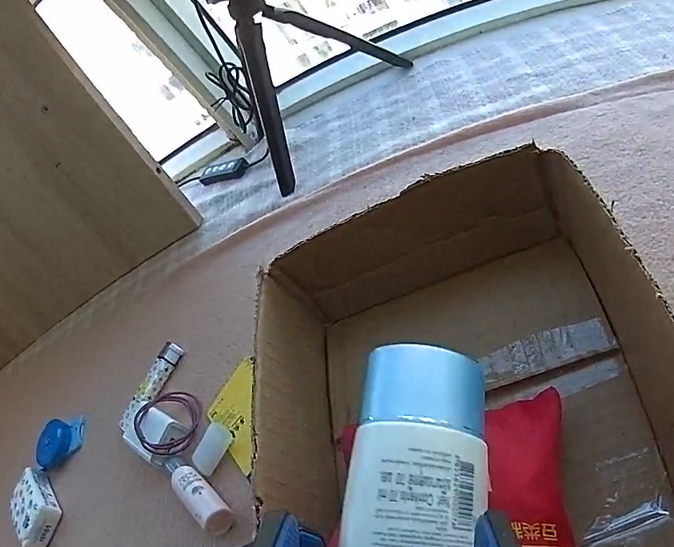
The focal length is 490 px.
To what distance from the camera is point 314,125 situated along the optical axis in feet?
1.65

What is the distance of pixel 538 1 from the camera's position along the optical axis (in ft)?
1.45

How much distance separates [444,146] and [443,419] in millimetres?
267

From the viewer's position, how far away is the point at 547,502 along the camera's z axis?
5.84 inches

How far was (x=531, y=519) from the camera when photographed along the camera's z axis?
144mm

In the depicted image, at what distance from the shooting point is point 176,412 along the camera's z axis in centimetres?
34.4

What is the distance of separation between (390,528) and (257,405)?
0.10 meters

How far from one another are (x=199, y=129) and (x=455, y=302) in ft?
1.49

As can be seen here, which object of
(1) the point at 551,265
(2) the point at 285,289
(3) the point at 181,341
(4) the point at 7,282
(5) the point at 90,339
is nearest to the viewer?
(1) the point at 551,265

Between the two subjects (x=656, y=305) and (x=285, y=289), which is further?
(x=285, y=289)

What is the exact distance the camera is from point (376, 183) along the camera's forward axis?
377mm

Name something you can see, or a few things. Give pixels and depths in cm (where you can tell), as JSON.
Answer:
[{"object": "open cardboard box", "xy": [660, 288]}, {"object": "pale blue cap", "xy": [423, 388], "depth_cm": 15.1}, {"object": "patterned box", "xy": [33, 509], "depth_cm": 34.3}]

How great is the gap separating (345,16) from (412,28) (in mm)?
73

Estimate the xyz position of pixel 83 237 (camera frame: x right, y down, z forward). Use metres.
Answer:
(-0.284, -0.055, 0.508)

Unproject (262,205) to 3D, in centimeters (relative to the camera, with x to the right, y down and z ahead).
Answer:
(-6.8, -6.4, 45.1)

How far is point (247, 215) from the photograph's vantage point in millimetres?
455

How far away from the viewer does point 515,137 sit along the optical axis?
0.33m

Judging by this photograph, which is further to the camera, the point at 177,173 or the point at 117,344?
the point at 177,173
